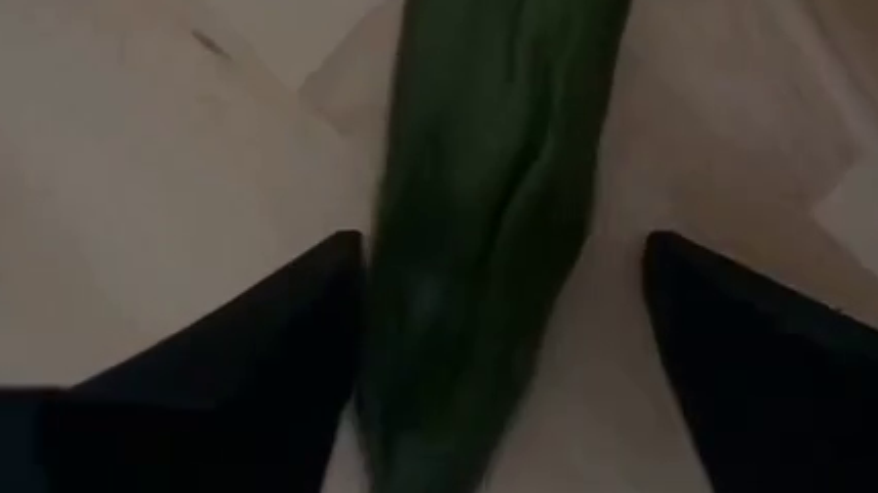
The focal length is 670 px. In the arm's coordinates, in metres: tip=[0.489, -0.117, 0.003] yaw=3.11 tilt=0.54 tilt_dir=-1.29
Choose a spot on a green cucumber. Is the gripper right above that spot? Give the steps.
Green cucumber: pixel (514, 84)
Spot straight below the gripper: (517, 266)
Offset right in the image ≈ 0.002 m
Offset up in the image ≈ 0.025 m
Image right, in the arm's axes = (cos(yaw), sin(yaw)) = (cos(3.11), sin(3.11)) = (-1.000, 0.032)
Image up, in the arm's axes = (-sin(yaw), cos(yaw)) = (-0.032, -1.000)
Move = offset right × image right + offset up × image up = 0.002 × (-1.000, 0.032) + 0.025 × (-0.032, -1.000) = (-0.003, -0.025) m
Goal = tip + move = (0.489, -0.117) + (-0.003, -0.025) = (0.486, -0.142) m
Length of the move = √((-0.003)² + (-0.025)²) = 0.025 m
Lined up (within 0.02 m)? 0.025 ≥ 0.02, so no
